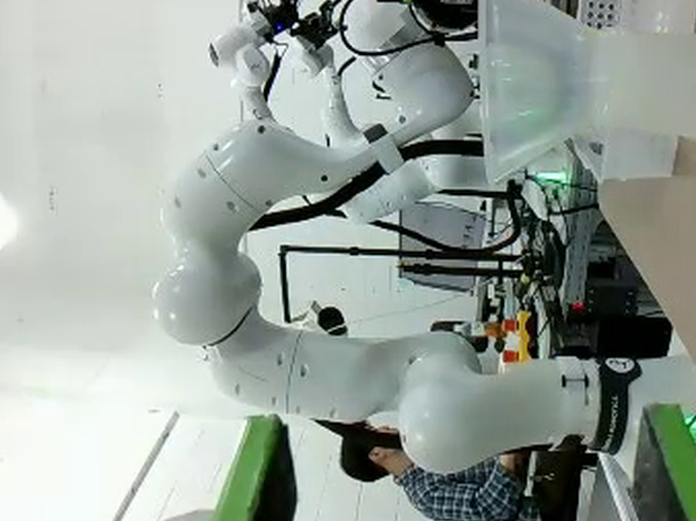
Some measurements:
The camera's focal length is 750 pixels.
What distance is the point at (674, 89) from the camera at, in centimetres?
The camera is 29.2 cm from the point at (674, 89).
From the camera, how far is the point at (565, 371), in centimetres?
The point at (565, 371) sits about 89.2 cm away.
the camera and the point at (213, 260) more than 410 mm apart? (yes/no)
yes
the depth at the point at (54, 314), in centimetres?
The depth is 493.7 cm.
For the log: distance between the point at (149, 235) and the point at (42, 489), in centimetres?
It's about 206.7 cm.
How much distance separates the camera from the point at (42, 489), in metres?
3.516 m from the camera.
